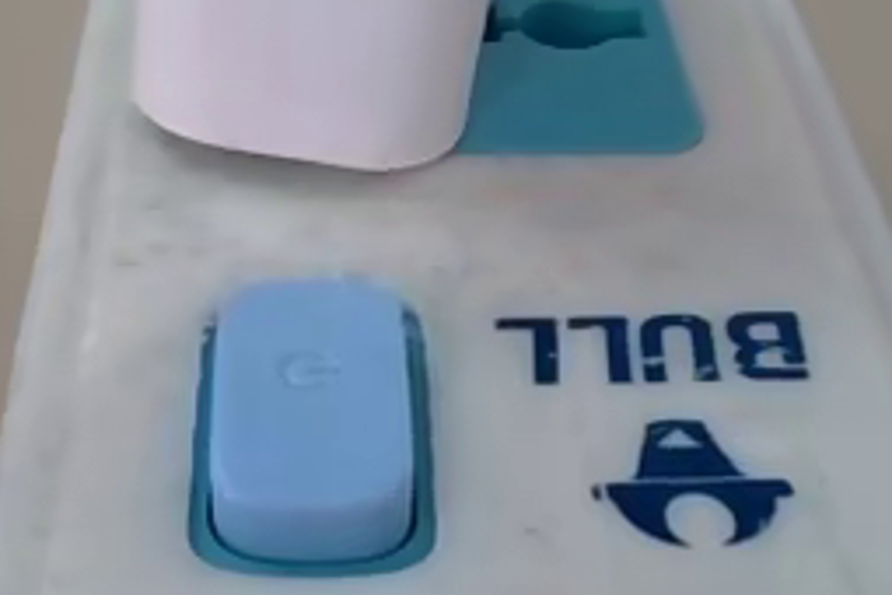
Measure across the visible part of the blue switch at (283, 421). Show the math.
Physical size ≈ 1.1 cm
Endpoints: (208, 421), (414, 421)
Size in pixels = 414 - 208 = 206 px
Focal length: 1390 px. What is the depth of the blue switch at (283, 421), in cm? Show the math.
Distance from the camera = focal length · physical size / size in pixels = 1390 · 1.1 / 206 = 7.4 cm
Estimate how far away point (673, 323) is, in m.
0.082
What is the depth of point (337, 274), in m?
0.086
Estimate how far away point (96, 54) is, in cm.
10.5
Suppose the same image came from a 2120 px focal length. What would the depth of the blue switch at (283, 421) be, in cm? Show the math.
Distance from the camera = focal length · physical size / size in pixels = 2120 · 1.1 / 206 = 11.3 cm
